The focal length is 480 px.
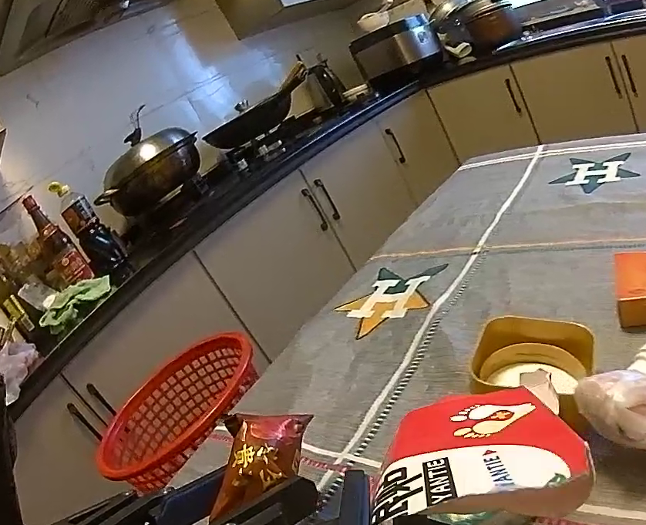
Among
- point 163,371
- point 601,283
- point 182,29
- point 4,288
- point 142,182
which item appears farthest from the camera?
point 182,29

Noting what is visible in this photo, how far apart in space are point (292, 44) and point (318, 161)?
103.0 cm

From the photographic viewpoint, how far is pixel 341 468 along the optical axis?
0.857 ft

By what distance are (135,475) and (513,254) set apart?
383 millimetres

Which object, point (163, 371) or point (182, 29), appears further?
point (182, 29)

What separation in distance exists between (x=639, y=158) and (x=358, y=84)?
1.75 meters

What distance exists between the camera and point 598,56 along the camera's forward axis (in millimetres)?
1235

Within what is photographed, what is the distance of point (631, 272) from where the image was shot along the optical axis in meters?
0.25

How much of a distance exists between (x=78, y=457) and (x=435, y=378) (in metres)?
0.81

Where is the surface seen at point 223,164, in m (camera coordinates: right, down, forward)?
(-0.361, -0.364, 1.681)

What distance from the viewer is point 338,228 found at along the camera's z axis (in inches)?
52.89

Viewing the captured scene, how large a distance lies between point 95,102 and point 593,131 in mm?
1655

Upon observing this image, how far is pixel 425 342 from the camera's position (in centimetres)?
33.1

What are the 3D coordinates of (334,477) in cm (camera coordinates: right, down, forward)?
(0.6, 12.5, 25.7)

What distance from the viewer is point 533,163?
1.793ft

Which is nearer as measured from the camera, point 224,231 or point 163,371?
point 163,371

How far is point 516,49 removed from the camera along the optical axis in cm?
141.7

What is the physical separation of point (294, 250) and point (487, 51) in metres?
1.27

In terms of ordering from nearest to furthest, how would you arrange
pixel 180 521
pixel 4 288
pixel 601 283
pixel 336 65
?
pixel 180 521 < pixel 601 283 < pixel 4 288 < pixel 336 65

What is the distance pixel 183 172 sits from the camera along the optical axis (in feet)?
4.17

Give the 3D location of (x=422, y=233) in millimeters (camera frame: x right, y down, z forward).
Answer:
(107, -33, 509)

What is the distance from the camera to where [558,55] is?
4.356ft

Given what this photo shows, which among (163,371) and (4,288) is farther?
(4,288)
